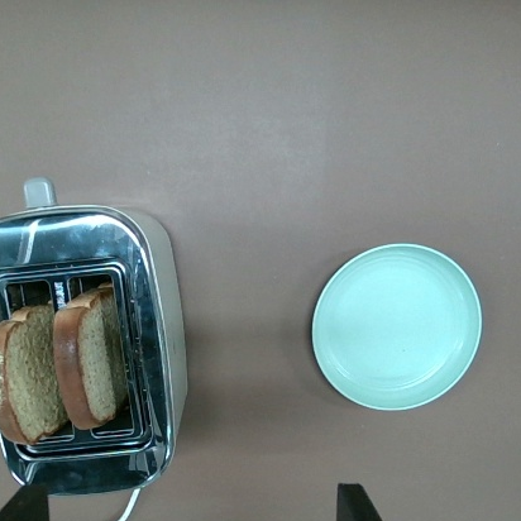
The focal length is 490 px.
> Which side is the plate at (396, 328) on compared to the toaster in the image, right or left?
A. left
B. right
B
> To bring the toaster over to the slice, does the robot need to move it down or up in the image?
A. down
B. up
A
> When the slice is moved to the plate at (396, 328), does it go right or left in the photo?
A. right
B. left
A
> Is the plate at (396, 328) at a larger or smaller distance from the camera than the slice? Choose farther or closer.
A. farther
B. closer
A
